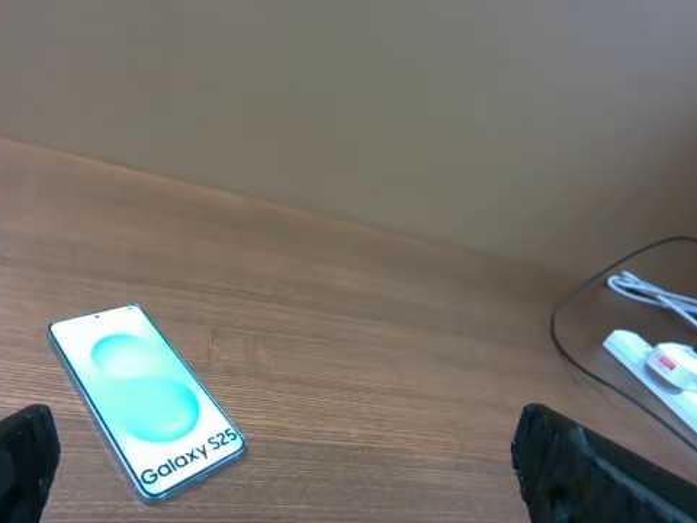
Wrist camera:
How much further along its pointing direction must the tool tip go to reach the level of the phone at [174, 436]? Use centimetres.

Around 13.3 centimetres forward.

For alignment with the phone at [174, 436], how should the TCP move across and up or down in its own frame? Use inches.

You'd move 2.6 inches to the left and 5.6 inches down.

